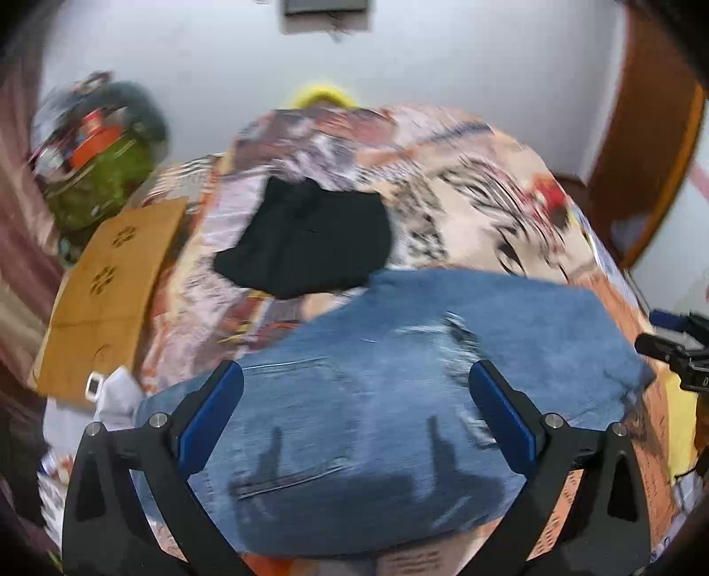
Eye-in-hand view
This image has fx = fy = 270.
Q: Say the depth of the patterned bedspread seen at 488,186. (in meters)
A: 0.391 m
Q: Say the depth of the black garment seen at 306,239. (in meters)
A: 0.423 m
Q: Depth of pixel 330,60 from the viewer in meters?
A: 0.964 m
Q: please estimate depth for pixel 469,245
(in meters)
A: 0.304 m
